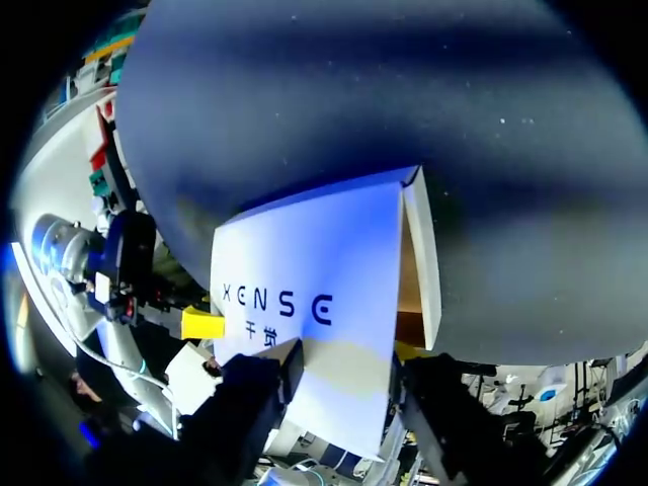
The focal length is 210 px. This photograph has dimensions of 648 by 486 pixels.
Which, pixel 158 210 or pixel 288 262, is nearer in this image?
pixel 288 262

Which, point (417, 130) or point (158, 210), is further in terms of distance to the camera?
point (158, 210)

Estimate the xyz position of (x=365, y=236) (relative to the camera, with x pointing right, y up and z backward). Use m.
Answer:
(0.012, 0.011, -0.098)

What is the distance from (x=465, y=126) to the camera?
83 millimetres

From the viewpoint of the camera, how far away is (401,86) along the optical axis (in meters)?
0.084

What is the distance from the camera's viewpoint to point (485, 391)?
1571 mm

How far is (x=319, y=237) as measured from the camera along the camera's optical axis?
0.111 m

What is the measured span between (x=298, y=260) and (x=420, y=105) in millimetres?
115

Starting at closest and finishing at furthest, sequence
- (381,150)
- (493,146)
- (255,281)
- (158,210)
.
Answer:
1. (493,146)
2. (381,150)
3. (255,281)
4. (158,210)

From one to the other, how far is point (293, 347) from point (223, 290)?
0.437 feet

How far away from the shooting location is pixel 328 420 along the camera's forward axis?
111 millimetres

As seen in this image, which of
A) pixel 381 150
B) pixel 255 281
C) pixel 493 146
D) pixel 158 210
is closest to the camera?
pixel 493 146

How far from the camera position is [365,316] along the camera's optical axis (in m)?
0.098

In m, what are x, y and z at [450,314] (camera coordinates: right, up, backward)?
(0.109, -0.054, -0.182)

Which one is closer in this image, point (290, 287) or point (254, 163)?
point (290, 287)

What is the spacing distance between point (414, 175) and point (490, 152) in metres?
0.050

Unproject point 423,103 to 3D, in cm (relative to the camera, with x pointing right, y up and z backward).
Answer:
(4.6, 8.4, -8.5)

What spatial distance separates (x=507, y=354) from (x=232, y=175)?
1.248 ft

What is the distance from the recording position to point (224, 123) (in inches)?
5.68

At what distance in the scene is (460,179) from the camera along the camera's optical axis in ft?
0.344

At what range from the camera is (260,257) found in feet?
0.487

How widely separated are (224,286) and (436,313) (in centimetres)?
20.0

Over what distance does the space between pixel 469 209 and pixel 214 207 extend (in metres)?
0.278
